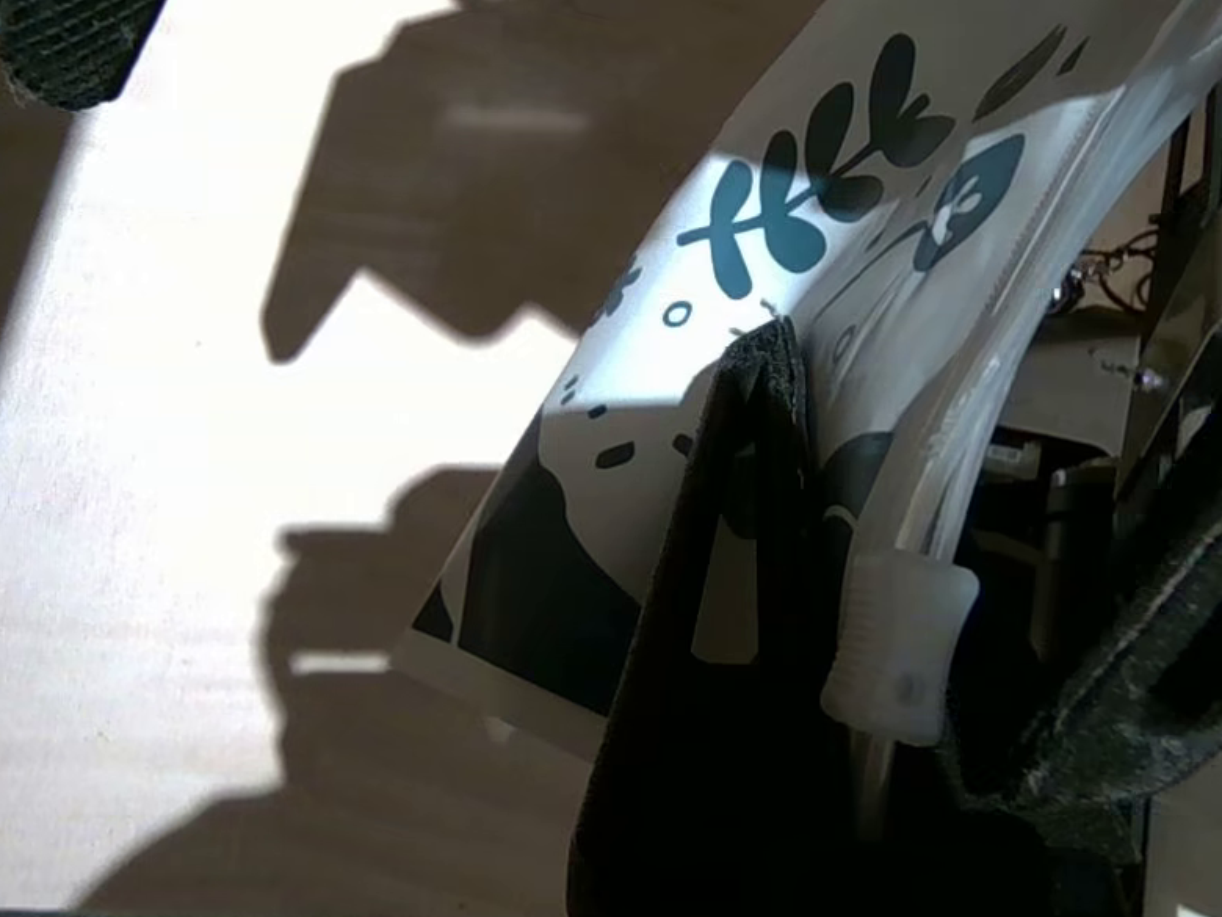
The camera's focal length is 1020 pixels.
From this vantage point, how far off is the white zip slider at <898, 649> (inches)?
2.9 in or so.
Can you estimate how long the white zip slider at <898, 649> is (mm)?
It's about 14 mm long.
